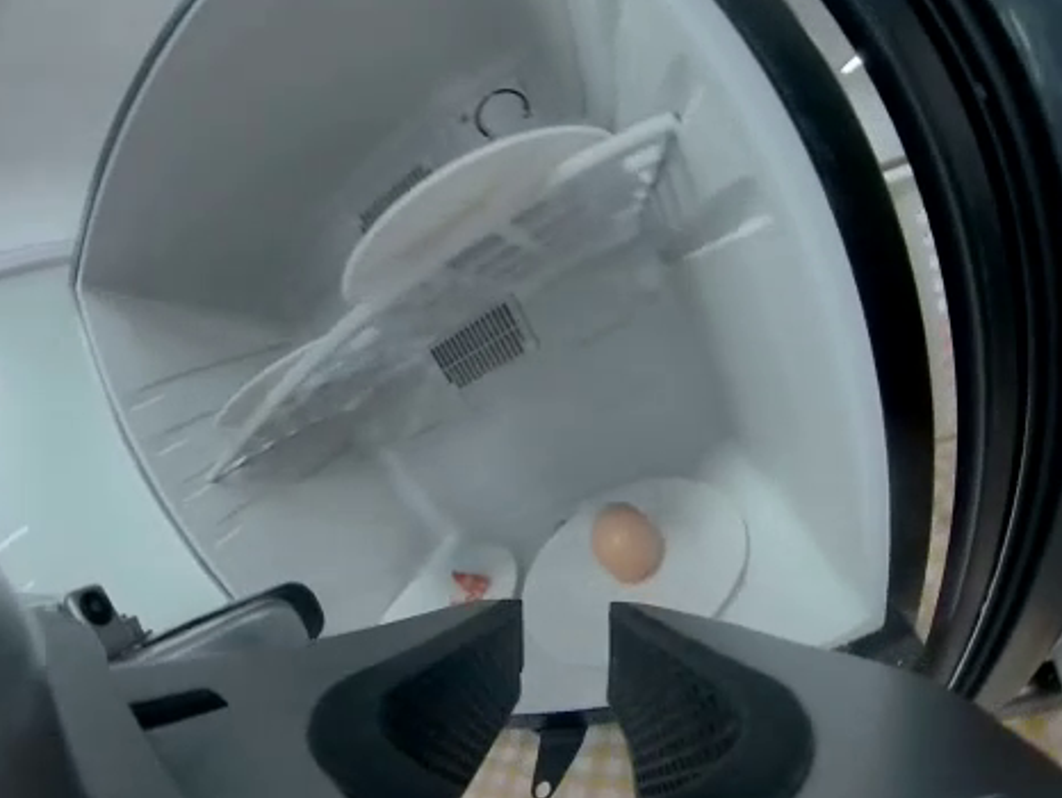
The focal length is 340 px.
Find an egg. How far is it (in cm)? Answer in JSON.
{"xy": [625, 539], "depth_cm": 20.2}
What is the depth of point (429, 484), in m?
0.37
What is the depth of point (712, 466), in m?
0.27
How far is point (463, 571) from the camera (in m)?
0.30
